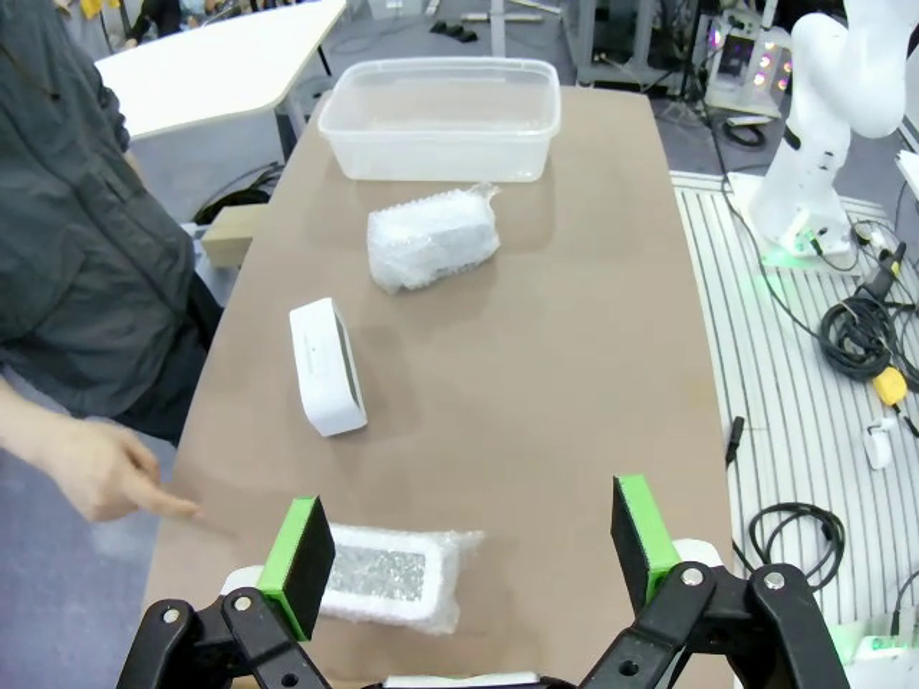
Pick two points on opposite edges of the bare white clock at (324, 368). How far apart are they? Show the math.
Actual size ≈ 14.1 cm
Opposite edges: (309, 303), (340, 434)
Apparent size = √((340 − 309)² + (434 − 303)²) = 135 px
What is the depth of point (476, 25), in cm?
297.0
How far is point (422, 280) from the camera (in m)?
0.602
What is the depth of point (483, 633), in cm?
42.5
